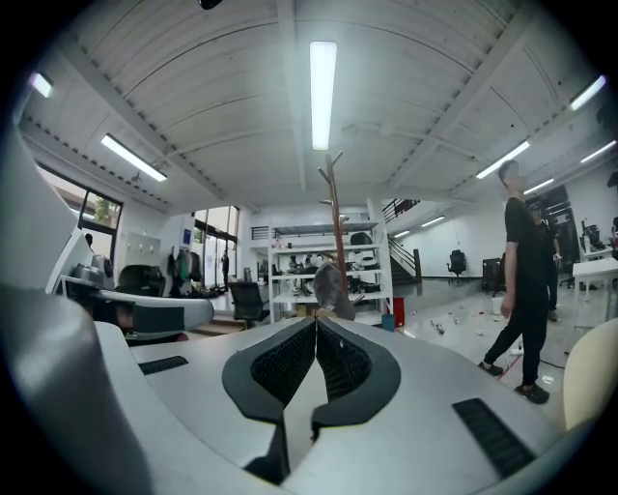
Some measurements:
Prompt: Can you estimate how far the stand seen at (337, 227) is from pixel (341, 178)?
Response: 2.55 metres

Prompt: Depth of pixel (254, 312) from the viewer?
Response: 1.92 metres

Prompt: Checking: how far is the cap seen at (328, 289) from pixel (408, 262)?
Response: 5.93 metres

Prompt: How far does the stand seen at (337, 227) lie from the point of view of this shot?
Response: 0.64 metres

